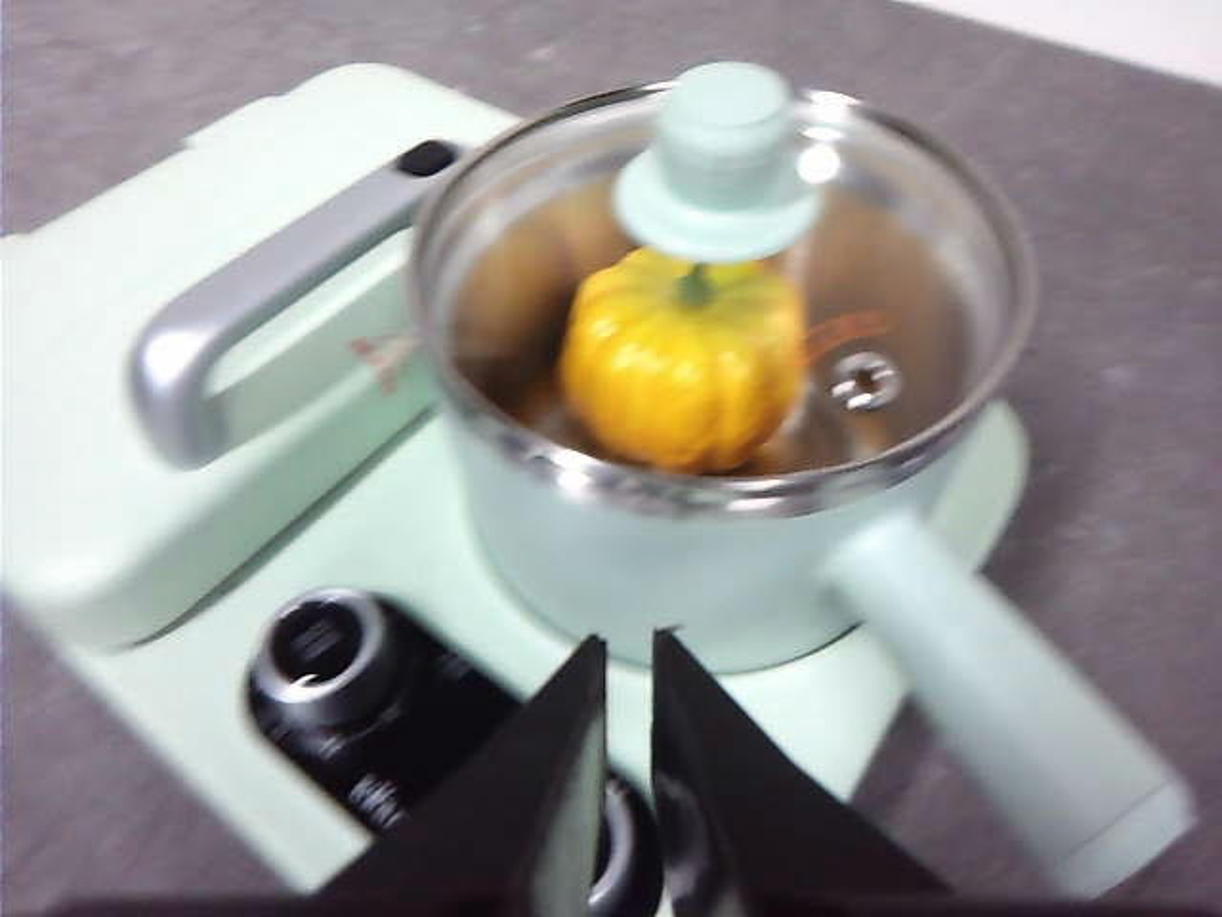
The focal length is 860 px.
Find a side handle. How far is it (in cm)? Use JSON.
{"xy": [188, 335], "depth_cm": 23.9}
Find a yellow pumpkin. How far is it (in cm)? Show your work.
Location: (680, 358)
Opposite edges: (563, 348), (802, 376)
Size in pixels = √((802 - 563)² + (376 - 348)²) = 241 px
True size ≈ 7.7 cm
Distance from the camera = focal length · true size / size in pixels = 860 · 7.7 / 241 = 27.5 cm
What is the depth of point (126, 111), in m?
0.555
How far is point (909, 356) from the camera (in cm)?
25.5
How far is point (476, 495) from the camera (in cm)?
24.0
